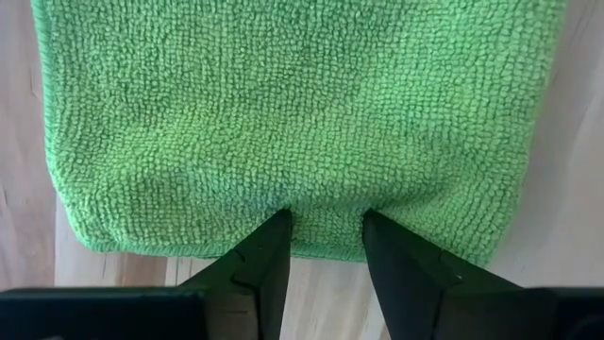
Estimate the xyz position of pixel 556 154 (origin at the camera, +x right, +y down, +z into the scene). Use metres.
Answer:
(0.076, -0.005, 0.091)

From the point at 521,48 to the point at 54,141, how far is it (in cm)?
14.1

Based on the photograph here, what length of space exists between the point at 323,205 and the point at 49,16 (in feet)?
0.322

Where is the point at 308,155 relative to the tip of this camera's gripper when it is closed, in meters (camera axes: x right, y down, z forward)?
(-0.009, -0.024, -0.014)

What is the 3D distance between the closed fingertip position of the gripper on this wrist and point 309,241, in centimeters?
1.1

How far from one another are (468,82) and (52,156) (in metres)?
0.130

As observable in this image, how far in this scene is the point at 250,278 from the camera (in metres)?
0.061

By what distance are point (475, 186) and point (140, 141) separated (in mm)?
106

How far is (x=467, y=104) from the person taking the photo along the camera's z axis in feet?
0.288

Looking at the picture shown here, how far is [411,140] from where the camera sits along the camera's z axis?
0.093m

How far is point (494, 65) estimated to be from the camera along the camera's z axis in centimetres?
8.4

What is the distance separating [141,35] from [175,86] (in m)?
0.017

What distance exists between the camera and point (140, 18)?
88 millimetres

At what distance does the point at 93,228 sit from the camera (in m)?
0.101

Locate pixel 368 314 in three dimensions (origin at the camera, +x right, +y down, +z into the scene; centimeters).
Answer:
(2.3, 5.1, 10.9)

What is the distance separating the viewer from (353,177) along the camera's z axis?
9.3 cm

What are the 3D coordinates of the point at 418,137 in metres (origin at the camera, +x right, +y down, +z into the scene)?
(0.035, -0.011, 0.093)

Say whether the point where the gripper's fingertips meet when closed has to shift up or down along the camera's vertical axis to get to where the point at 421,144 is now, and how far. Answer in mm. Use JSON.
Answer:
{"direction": "up", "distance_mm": 27}

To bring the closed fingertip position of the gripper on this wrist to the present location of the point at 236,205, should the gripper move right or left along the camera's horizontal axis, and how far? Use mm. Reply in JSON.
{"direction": "left", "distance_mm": 32}

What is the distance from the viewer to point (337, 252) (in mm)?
104

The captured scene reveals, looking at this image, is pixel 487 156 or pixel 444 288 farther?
pixel 487 156

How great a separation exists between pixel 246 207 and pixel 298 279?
3.2 cm

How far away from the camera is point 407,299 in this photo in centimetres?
7.3

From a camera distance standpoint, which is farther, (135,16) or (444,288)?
(135,16)
